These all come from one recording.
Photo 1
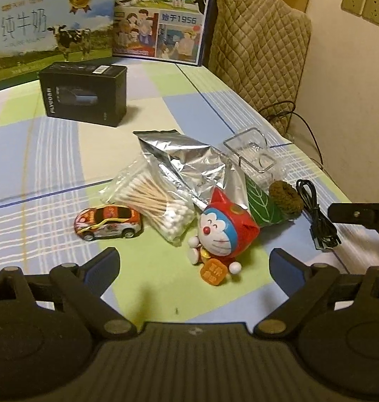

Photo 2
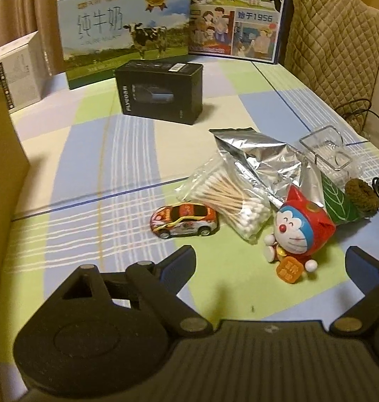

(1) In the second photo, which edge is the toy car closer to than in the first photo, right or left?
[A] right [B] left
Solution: A
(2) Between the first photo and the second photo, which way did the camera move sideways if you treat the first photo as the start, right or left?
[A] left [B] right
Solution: A
